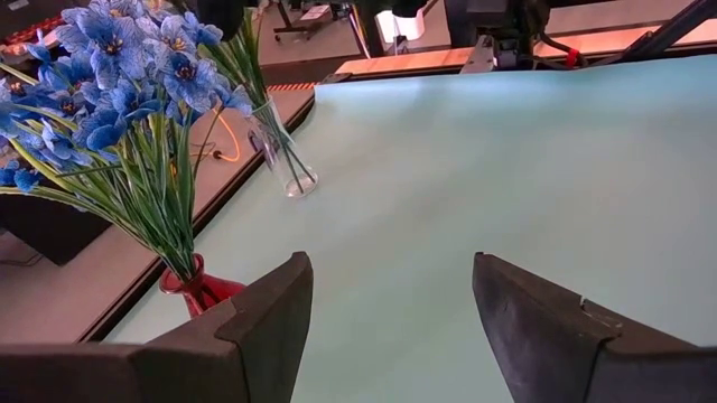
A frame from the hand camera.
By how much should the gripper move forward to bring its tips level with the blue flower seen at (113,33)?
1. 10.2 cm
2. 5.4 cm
1
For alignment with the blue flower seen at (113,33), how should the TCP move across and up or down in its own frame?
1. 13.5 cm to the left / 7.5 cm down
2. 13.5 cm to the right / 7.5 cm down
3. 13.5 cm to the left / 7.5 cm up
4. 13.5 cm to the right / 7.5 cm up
3
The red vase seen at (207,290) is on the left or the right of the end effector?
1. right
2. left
2
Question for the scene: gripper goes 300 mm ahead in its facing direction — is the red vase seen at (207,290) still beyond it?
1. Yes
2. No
2
